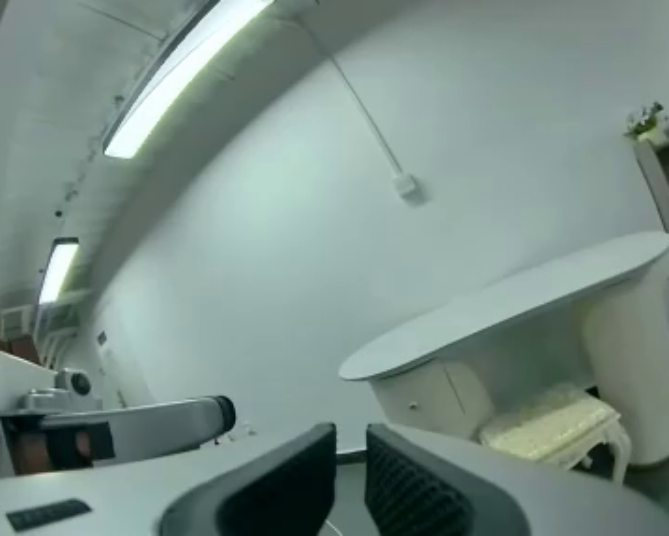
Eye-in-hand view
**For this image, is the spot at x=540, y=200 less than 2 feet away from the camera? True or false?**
false

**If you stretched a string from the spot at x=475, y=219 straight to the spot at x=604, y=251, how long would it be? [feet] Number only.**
1.8

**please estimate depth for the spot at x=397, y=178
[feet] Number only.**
4.1

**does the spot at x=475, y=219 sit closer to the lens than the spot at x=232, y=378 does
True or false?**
true

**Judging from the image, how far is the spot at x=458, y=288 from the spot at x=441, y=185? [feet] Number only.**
1.5

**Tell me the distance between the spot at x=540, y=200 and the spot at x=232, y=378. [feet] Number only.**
6.9

